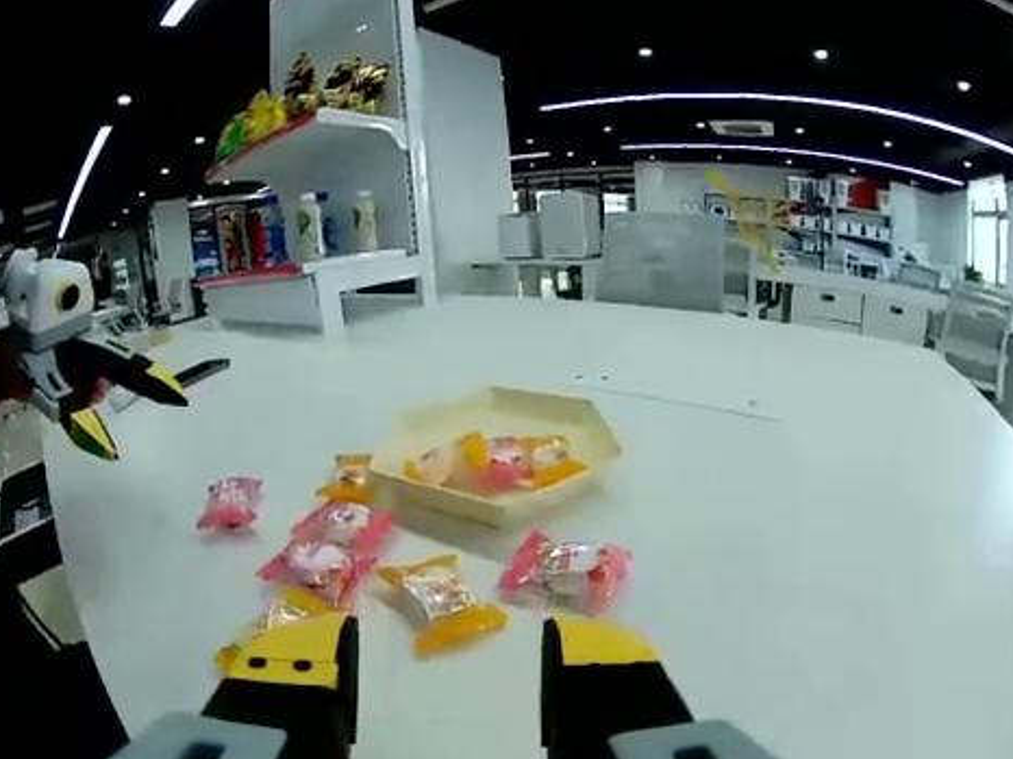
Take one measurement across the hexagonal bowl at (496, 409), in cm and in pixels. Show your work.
Real span ≈ 18.1 cm
Edges: (388, 442), (600, 468)
Apparent span = √((600 − 388)² + (468 − 442)²) = 214 px
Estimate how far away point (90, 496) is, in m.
0.38
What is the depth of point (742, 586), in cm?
21.8
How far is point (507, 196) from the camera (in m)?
3.43
